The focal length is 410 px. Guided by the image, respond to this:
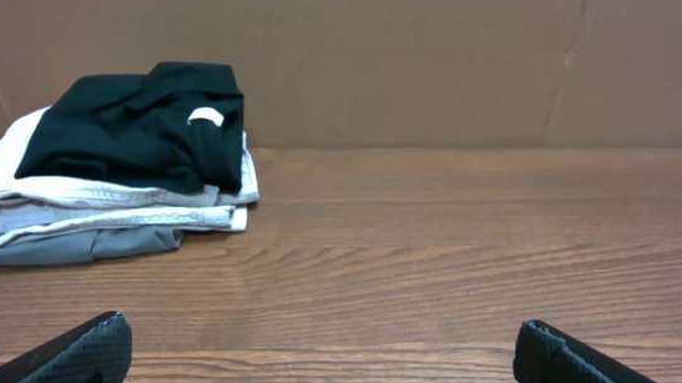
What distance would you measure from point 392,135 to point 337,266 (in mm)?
304

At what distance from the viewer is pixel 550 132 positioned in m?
0.656

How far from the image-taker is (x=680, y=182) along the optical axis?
0.561 meters

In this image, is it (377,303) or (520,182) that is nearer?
(377,303)

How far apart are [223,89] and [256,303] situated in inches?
10.38

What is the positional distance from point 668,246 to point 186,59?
613mm

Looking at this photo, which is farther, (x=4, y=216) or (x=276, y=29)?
(x=276, y=29)

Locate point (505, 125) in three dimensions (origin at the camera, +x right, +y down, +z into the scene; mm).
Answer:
(256, -103, 641)

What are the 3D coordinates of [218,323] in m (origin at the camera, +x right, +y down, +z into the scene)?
(-0.096, 0.104, 0.314)

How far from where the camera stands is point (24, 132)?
415mm

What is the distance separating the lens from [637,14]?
22.53 inches

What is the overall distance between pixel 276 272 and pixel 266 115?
0.298m

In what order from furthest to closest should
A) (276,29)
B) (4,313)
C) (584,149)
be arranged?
1. (584,149)
2. (276,29)
3. (4,313)

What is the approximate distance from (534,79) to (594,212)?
0.745 feet

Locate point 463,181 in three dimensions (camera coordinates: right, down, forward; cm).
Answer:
(16.2, -1.3, 54.4)

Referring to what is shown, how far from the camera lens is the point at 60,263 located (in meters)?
0.362

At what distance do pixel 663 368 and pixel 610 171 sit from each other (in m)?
0.361

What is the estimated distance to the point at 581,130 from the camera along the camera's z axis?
2.159 feet

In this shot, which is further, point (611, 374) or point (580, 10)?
point (580, 10)

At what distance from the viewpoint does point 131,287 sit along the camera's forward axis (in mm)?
344

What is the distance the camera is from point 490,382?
0.922 feet

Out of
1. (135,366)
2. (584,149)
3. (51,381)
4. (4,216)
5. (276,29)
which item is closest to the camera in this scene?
(51,381)

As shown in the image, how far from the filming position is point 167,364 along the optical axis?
0.280 m
